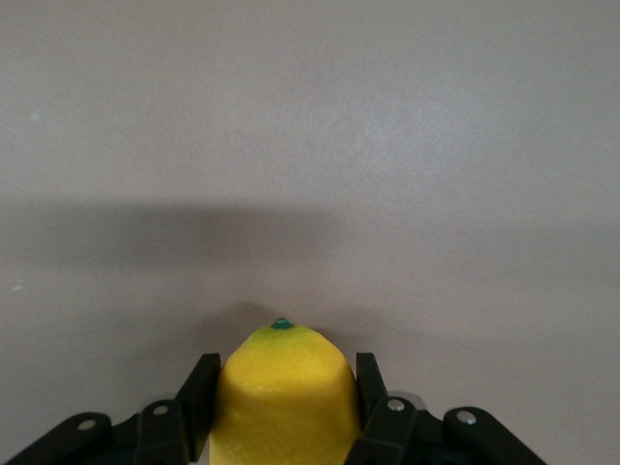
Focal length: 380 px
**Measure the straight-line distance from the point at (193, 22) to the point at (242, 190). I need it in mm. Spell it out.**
eighty-two millimetres

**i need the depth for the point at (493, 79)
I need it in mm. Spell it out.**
one hundred eighty-four millimetres

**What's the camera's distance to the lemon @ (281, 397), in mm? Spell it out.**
one hundred twenty-five millimetres

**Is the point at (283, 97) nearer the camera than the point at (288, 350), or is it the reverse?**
the point at (288, 350)

